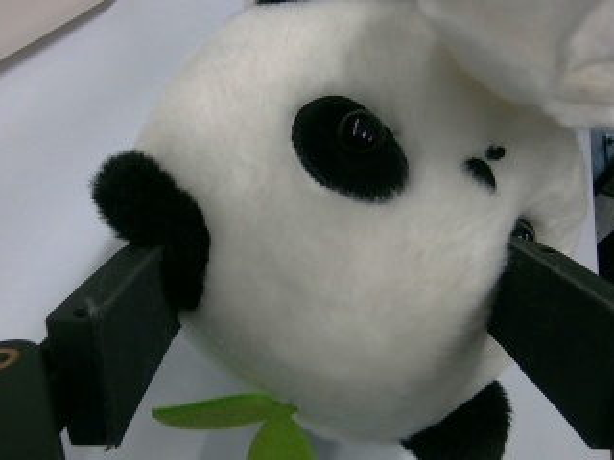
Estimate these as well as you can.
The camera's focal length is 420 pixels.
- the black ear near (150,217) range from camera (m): 0.090
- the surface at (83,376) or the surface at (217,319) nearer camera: surface at (83,376)
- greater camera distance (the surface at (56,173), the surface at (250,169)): surface at (56,173)
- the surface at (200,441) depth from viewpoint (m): 0.151
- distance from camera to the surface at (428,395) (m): 0.088
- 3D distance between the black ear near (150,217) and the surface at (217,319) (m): 0.027
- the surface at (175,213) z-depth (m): 0.089
